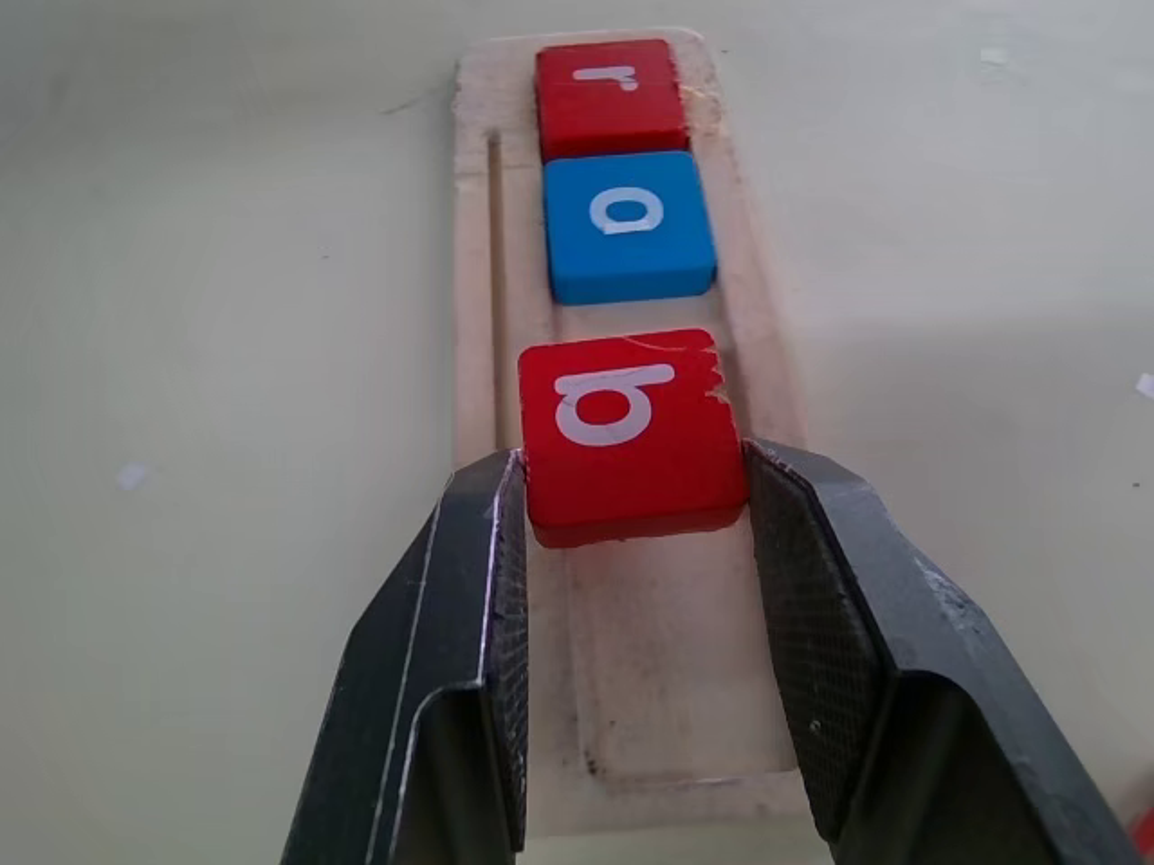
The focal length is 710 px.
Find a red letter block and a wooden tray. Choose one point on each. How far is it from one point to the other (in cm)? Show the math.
Red letter block: at (626, 422), depth ~ 10.2 cm
Wooden tray: at (655, 707), depth ~ 10.6 cm
Gap in the image plane ~ 4.3 cm
Depth gap = 10.6 - 10.2 = 0.4 cm
Total distance = sqrt(gap in the image plane**2 + depth gap**2) = sqrt(4.3**2 + 0.4**2) = 4.3 cm
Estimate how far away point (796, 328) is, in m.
0.135
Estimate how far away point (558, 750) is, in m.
0.103
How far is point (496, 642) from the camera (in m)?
0.064
